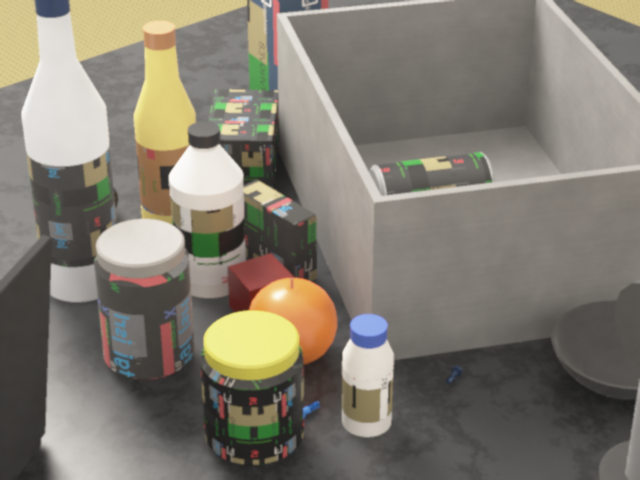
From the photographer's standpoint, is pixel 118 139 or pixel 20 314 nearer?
pixel 20 314

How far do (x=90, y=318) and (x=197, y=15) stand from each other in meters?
2.521

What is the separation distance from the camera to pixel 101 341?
1.296 metres

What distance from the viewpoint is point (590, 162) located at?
1464mm

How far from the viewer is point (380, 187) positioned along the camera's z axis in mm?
1416

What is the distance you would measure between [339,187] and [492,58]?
367 mm

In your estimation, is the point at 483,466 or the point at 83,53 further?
the point at 83,53

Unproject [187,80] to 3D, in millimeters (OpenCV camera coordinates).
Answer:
(-165, -199, 1750)

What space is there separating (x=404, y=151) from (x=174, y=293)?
46.8 cm

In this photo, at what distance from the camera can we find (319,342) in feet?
4.043

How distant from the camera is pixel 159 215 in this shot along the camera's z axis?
1406mm

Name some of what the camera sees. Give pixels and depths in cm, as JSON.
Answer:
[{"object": "jar", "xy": [144, 299], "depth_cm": 119.4}]

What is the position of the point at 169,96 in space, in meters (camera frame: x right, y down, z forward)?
(-0.144, -0.138, 1.346)

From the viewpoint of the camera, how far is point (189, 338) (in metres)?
1.251

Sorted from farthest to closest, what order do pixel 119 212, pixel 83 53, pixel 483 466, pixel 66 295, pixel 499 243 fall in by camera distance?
pixel 83 53 → pixel 119 212 → pixel 66 295 → pixel 499 243 → pixel 483 466

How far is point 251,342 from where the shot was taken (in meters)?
1.122

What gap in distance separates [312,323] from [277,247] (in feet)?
0.518

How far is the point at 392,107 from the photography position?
5.212ft
